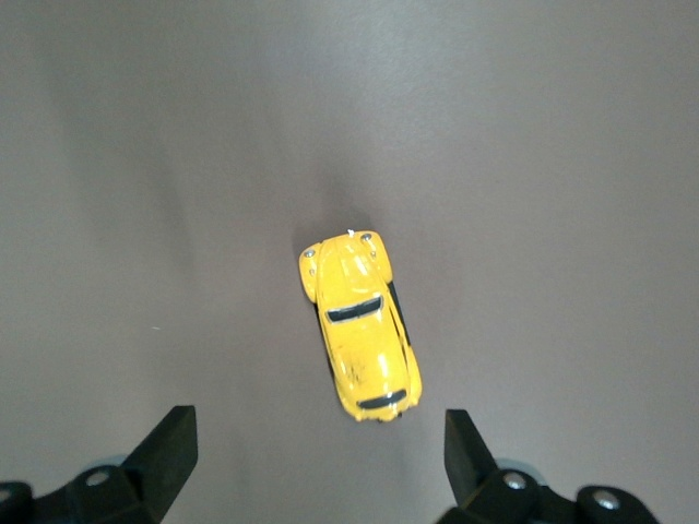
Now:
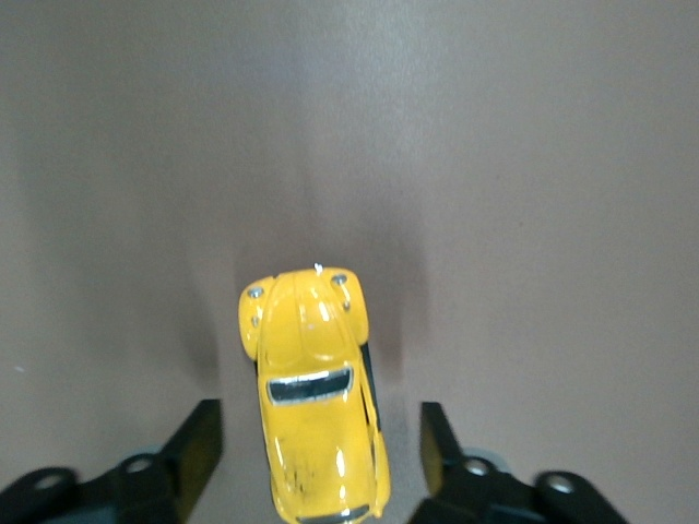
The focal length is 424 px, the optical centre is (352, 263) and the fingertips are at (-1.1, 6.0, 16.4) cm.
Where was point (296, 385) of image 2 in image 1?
[345, 311]
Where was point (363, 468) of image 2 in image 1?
[398, 364]
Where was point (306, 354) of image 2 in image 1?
[349, 290]
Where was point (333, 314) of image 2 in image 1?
[365, 262]
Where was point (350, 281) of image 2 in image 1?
[373, 237]
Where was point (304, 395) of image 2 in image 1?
[351, 316]
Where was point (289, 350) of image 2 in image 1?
[338, 289]
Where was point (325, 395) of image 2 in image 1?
[365, 314]
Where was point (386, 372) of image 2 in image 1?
[409, 303]
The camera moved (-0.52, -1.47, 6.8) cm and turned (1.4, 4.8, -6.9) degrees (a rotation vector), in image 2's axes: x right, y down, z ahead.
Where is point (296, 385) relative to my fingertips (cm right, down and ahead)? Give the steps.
Same point in image 1: (345, 311)
Lens distortion: small
Corrected for the turn = (345, 311) rotated by (-1.4, -4.8, 6.9) degrees = (303, 318)
Parallax in y = 318 − 385 = -67 px
Pixels from centre = 318 − 263 = 55 px
Depth = (focal length × move down − pixels from centre × move ahead) ÷ parallax = (424 × (-1.47) − 55 × 6.8) ÷ (-67) = (-623.28 − 374) ÷ (-67) = -997.28 ÷ (-67) = 14.9 cm
Right of the camera = (x − centre x) × depth ÷ focal length = (296 − 352) × 14.9 ÷ 424 = -2.0 cm
Down from the camera = (y − centre y) × depth ÷ focal length = (385 − 263) × 14.9 ÷ 424 = 4.3 cm
Offset = (right, down, depth) − fingertips = (-2.0, 4.3, 14.9) − (-1.1, 6.0, 16.4) = (-0.9, -1.7, -1.5) cm
Between the fingers? no
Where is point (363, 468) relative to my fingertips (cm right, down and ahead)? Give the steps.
Same point in image 1: (398, 364)
Lens distortion: small
Corrected for the turn = (398, 364) rotated by (-1.4, -4.8, 6.9) degrees = (349, 377)
Parallax in y = 377 − 468 = -91 px
Pixels from centre = 377 − 263 = 114 px
Depth = (focal length × move down − pixels from centre × move ahead) ÷ parallax = (424 × (-1.47) − 114 × 6.8) ÷ (-91) = (-623.28 − 775.2) ÷ (-91) = -1398.48 ÷ (-91) = 15.4 cm
Right of the camera = (x − centre x) × depth ÷ focal length = (363 − 352) × 15.4 ÷ 424 = 0.4 cm
Down from the camera = (y − centre y) × depth ÷ focal length = (468 − 263) × 15.4 ÷ 424 = 7.4 cm
Offset = (right, down, depth) − fingertips = (0.4, 7.4, 15.4) − (-1.1, 6.0, 16.4) = (1.5, 1.4, -1.0) cm
Between the fingers? maybe
